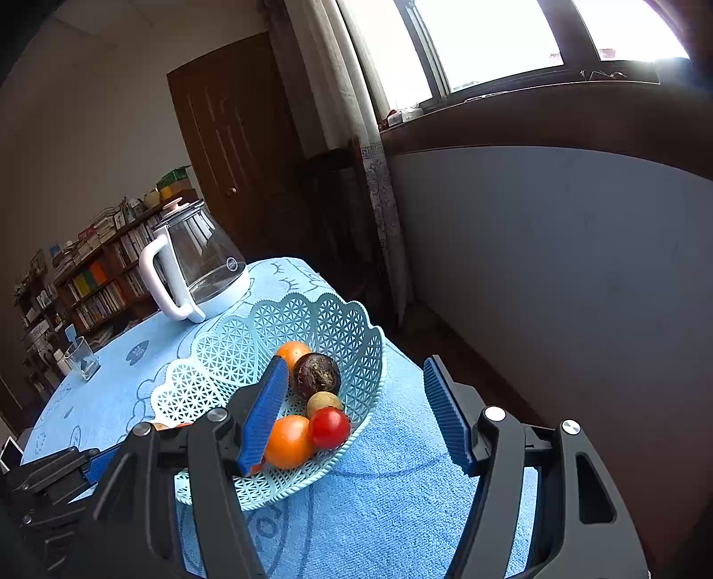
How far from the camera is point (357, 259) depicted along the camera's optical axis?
52.96 inches

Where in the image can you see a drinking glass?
(82, 358)

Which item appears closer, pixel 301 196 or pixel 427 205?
pixel 427 205

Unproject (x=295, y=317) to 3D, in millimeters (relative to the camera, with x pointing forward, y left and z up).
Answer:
(276, 59, -26)

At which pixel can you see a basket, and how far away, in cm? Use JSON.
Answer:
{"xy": [329, 321], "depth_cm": 25.4}

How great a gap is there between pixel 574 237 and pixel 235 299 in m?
0.63

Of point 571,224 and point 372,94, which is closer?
point 571,224

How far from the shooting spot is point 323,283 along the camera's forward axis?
1.430 feet

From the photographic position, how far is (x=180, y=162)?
5.032 ft

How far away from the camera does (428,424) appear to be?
165 millimetres

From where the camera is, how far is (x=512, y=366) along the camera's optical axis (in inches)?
28.59

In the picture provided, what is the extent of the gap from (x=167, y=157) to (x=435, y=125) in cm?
185.7

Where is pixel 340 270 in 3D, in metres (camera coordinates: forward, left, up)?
(1.585, 0.075, 0.123)

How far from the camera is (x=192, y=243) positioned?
1.300 feet

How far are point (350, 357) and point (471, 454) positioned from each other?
6.56 inches

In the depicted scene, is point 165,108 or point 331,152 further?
point 165,108

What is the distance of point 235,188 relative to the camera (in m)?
1.75

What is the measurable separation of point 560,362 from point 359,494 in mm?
620

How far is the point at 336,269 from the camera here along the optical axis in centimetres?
163.2
